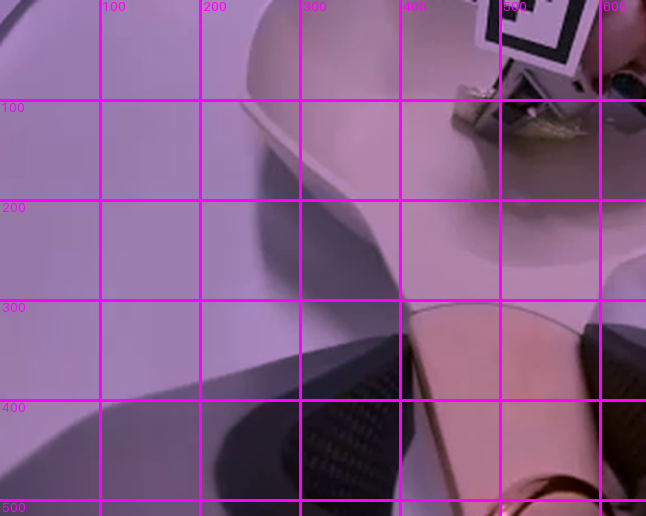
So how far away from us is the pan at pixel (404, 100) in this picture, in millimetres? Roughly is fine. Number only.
286
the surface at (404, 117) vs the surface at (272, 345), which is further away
surface at (404, 117)
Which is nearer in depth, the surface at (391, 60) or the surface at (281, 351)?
surface at (281, 351)
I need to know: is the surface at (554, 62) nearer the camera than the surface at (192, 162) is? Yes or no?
Yes.
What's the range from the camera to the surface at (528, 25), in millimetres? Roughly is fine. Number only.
120
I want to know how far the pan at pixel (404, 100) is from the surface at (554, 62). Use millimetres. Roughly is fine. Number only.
172
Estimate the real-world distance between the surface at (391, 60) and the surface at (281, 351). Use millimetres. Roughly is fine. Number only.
258
